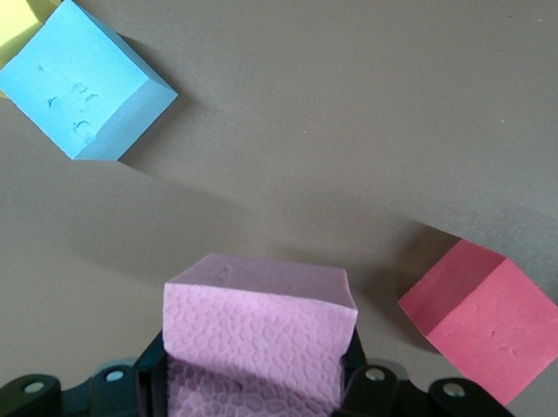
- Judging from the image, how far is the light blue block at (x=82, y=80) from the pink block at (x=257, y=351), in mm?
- 173 mm.
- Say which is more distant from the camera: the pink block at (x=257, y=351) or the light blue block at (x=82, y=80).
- The light blue block.
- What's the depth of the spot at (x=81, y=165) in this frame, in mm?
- 284 mm.
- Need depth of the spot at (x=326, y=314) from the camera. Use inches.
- 4.9 in.
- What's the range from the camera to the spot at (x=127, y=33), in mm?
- 273 mm.
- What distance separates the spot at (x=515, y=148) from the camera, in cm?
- 27.1 cm.
